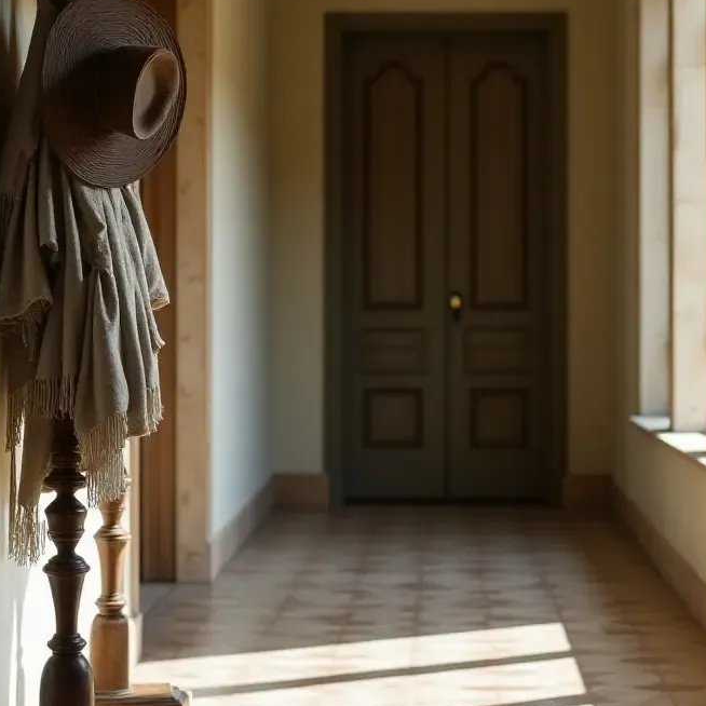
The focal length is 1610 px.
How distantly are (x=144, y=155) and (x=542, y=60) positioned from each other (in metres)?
6.08

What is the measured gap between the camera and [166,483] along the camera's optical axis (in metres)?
7.24

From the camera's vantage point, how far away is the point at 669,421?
7492mm

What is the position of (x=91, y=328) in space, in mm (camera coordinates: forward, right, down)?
(3788, -613, -57)

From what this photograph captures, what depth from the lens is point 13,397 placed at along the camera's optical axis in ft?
12.9

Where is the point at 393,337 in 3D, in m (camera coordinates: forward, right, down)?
(9.92, 0.25, -0.10)

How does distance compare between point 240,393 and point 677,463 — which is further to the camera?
point 240,393

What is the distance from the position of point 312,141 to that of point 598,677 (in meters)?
4.94

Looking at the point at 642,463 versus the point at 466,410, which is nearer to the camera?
the point at 642,463

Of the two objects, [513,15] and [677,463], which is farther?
[513,15]

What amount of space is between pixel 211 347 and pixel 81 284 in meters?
3.56

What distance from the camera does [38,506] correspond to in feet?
13.2

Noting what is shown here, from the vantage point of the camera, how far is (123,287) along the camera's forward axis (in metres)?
3.89

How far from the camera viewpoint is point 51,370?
150 inches

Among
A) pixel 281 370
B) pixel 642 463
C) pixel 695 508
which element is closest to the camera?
pixel 695 508

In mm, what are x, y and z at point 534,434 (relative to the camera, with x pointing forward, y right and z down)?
(9894, 1120, 502)

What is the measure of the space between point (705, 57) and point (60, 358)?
4.29 meters

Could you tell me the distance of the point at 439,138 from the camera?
9.82 metres

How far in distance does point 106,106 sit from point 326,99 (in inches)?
231

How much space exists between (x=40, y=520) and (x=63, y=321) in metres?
0.67

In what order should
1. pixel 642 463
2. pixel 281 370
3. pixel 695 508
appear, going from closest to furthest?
pixel 695 508, pixel 642 463, pixel 281 370

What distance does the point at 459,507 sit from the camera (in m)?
9.70

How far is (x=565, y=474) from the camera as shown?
31.6 ft
